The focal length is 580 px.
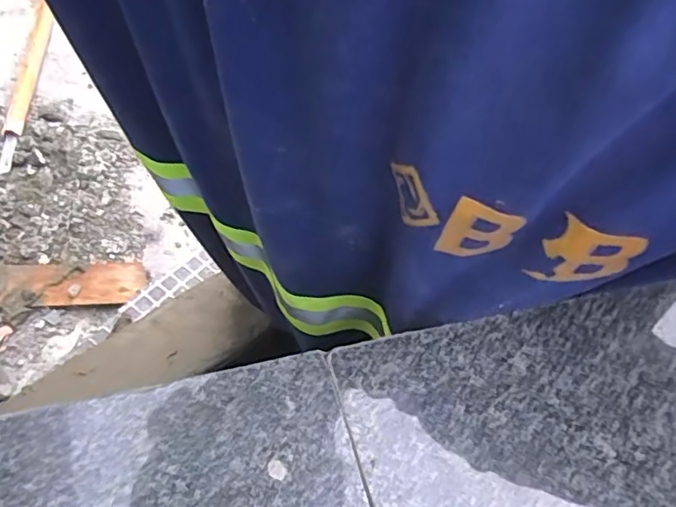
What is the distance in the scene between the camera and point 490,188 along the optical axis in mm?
192

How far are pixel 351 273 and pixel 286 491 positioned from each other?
111 millimetres

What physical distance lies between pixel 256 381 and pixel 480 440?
0.092m

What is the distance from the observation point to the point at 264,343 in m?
0.552

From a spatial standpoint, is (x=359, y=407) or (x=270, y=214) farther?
(x=270, y=214)

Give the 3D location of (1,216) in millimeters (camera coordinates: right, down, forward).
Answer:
(-438, -47, 707)

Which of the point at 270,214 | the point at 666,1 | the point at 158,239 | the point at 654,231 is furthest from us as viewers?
the point at 158,239

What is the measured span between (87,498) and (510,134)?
0.620ft

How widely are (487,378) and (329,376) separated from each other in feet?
0.219

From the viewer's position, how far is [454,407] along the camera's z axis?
9.38 inches

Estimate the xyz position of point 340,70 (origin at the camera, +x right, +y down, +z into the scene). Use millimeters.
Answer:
(-1, -56, 186)

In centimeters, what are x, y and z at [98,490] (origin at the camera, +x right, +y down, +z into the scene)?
(-8.9, 8.8, 19.9)

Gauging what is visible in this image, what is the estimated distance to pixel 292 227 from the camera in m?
0.265

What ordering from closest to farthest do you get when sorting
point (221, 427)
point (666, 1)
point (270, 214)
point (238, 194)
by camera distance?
point (666, 1) < point (221, 427) < point (270, 214) < point (238, 194)

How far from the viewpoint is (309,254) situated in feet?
0.920

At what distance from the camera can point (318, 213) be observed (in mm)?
250

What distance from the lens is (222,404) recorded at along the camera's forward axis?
0.734 ft

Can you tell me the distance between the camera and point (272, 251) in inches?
11.57

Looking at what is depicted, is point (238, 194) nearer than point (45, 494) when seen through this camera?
No

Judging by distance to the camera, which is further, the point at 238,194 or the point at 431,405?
the point at 238,194

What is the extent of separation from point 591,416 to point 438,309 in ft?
0.244

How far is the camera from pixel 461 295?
243mm

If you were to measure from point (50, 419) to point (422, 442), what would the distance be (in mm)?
146
